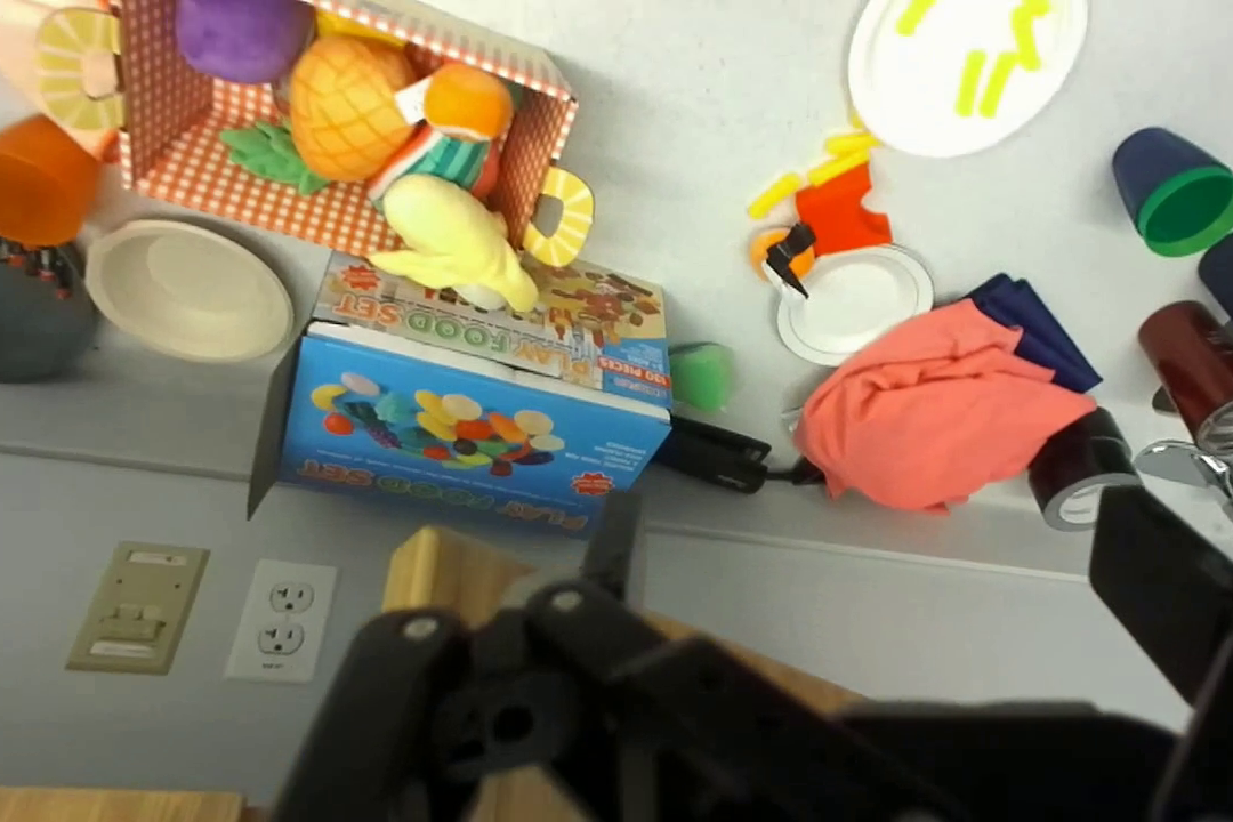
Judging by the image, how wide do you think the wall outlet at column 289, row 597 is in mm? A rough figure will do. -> 67
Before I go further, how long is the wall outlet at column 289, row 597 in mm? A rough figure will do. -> 105
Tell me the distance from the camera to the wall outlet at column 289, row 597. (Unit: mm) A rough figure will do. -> 744
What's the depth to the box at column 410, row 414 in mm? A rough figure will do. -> 641
